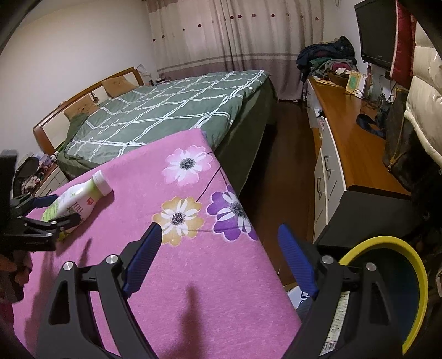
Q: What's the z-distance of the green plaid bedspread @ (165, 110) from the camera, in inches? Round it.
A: 42 inches
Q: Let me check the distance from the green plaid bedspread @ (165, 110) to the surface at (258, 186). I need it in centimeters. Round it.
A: 87 centimeters
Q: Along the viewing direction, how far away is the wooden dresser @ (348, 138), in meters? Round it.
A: 0.52 meters
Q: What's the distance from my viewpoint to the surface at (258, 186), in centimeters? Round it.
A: 125 centimeters
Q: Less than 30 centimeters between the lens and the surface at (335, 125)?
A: no
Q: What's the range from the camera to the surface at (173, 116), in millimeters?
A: 915 millimeters
